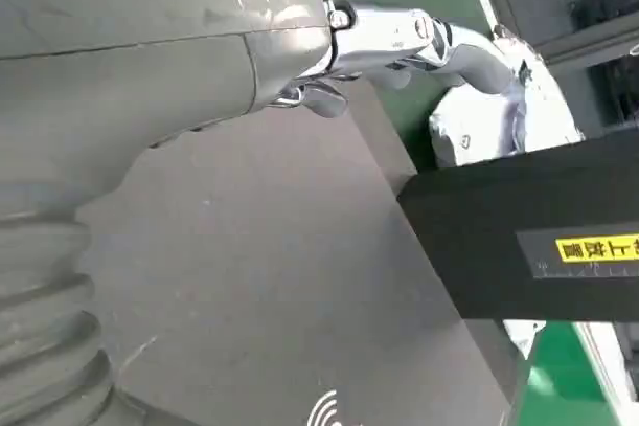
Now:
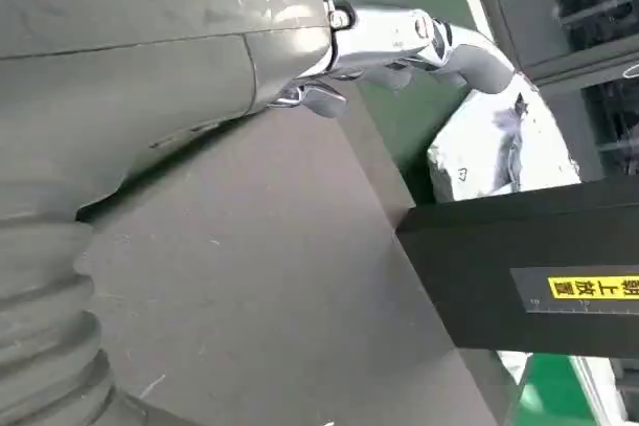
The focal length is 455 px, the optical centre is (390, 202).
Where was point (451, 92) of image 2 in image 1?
hidden
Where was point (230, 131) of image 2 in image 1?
hidden
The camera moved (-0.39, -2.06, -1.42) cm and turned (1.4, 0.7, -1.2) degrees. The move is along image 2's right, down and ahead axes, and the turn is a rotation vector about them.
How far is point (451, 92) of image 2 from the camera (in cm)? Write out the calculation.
Match in image 1: hidden, so can't triangulate
Depth by eye ≈ 62.0 cm
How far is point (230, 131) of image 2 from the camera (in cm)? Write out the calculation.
Match in image 1: hidden, so can't triangulate
Depth by eye ≈ 29.9 cm
